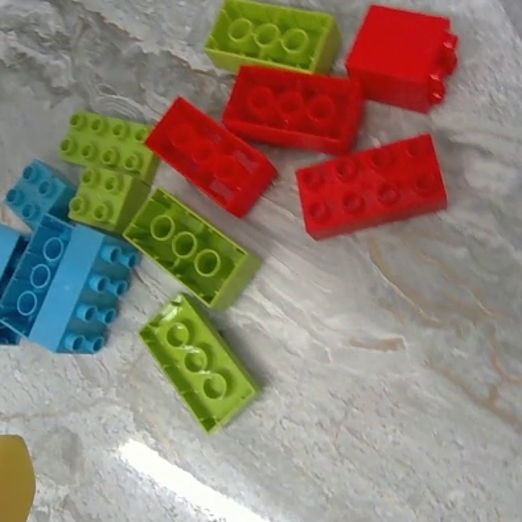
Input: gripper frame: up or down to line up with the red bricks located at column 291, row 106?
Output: It's up.
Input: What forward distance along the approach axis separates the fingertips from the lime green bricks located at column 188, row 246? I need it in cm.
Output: Close to 17.0 cm.
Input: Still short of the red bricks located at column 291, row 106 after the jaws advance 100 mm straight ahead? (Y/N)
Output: Y
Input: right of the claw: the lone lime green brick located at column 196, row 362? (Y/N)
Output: N
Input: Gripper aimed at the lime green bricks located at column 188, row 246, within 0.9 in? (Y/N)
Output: N
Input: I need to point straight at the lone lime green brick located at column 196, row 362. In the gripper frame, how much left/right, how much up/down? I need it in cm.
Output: Go 4.1 cm left and 8.3 cm down.
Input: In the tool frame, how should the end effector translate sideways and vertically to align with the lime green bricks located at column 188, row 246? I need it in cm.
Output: Shift 4.6 cm left and 3.3 cm down.
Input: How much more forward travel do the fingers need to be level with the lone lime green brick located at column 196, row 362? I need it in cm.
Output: Approximately 13.9 cm.
